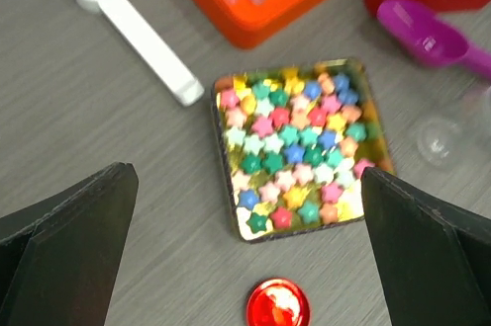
closer object to fingertips the gold-lined tin seen at (x=290, y=79) vs the purple scoop seen at (x=438, y=44): The gold-lined tin.
the red lid seen at (x=277, y=310) horizontal offset from tool tip: 2.6 cm right.
the red lid seen at (x=277, y=310) offset from fingertips along pointing direction: 2.4 cm.
